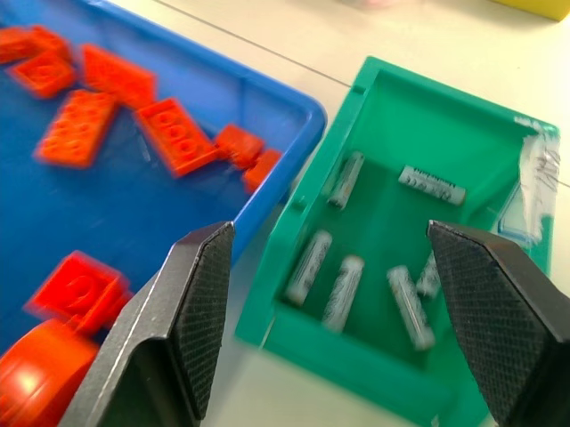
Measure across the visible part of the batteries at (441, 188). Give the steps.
Real size ~ 4.8 cm
Opposite edges: (401, 172), (464, 198)
Size in the image = sqrt((464 - 401)**2 + (198 - 172)**2) = 68 px
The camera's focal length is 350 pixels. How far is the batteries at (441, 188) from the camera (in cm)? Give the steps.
Depth = focal length * real size / size in the image = 350 * 4.8 / 68 = 24.7 cm
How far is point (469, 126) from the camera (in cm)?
21.6
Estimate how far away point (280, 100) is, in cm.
22.5
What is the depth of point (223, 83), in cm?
23.6
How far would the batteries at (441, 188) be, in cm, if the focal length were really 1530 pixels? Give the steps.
Depth = focal length * real size / size in the image = 1530 * 4.8 / 68 = 108.0 cm
